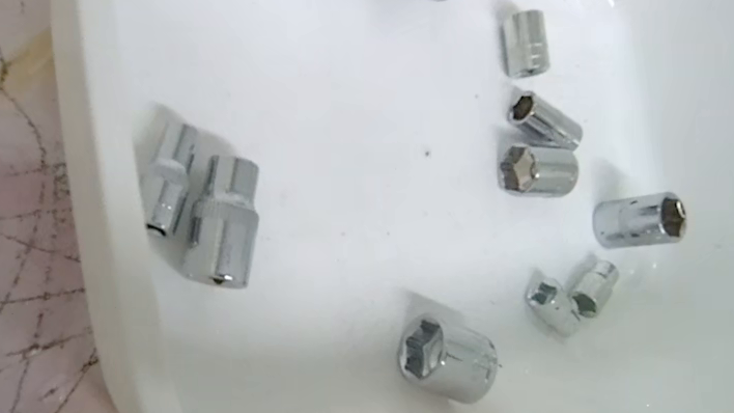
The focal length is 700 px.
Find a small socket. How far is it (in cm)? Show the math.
Pixel: (549, 128)
Edges: (511, 102), (578, 144)
Span in pixels = √((578 − 511)² + (144 − 102)²) = 79 px
True span ≈ 2.8 cm
Distance from the camera = focal length × true span ÷ span in pixels = 700 × 2.8 ÷ 79 = 24.8 cm
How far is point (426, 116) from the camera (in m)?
0.219
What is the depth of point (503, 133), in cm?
23.5
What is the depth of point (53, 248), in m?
0.163
